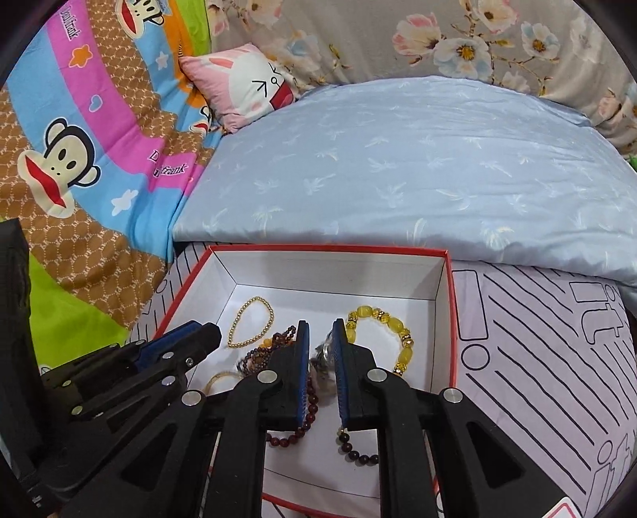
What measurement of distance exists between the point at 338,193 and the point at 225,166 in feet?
0.978

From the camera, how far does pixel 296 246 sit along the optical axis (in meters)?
0.211

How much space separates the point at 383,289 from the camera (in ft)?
0.717

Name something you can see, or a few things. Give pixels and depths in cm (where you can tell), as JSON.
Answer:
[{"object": "yellow bead bracelet", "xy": [392, 321]}, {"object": "pink cushion", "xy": [247, 84], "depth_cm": 61.3}, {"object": "metal watch", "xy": [325, 355]}, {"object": "red box", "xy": [327, 248], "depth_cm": 20.3}]

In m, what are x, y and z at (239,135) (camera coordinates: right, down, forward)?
(-0.230, -0.382, 0.612)

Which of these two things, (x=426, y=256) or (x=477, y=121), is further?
(x=477, y=121)

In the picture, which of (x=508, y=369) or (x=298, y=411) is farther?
(x=508, y=369)

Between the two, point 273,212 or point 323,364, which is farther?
point 273,212

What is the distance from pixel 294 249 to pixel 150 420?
17.4cm

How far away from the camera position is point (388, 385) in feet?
0.234

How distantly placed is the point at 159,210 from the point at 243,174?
167 millimetres

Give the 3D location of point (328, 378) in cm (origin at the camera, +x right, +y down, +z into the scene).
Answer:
(0.7, 8.7, 18.2)

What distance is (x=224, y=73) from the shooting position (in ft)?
1.826

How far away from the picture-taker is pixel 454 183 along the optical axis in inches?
10.36

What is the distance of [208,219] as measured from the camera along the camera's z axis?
1.100 feet

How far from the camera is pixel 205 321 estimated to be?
238 mm

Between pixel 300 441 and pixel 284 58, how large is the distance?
1106mm

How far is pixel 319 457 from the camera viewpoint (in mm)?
146
